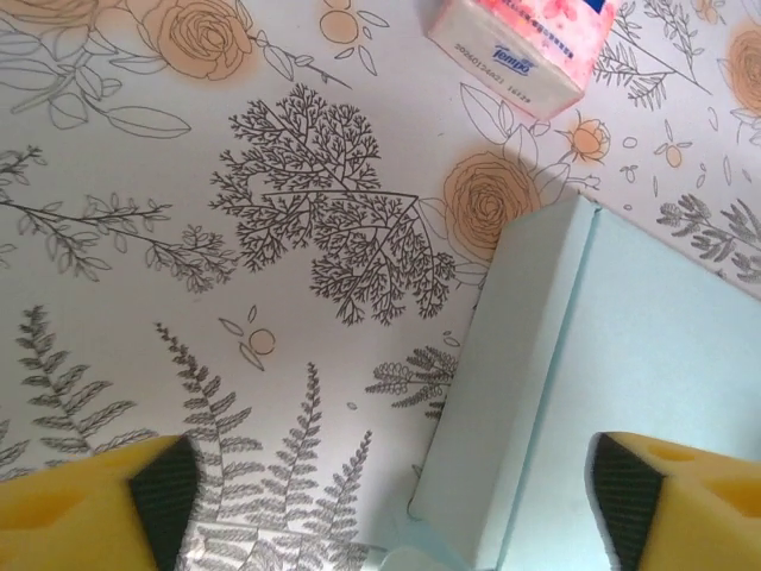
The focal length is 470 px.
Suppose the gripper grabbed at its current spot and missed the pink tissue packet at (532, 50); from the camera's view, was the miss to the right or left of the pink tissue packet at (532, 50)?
Left.
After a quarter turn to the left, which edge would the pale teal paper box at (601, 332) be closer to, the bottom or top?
Top.
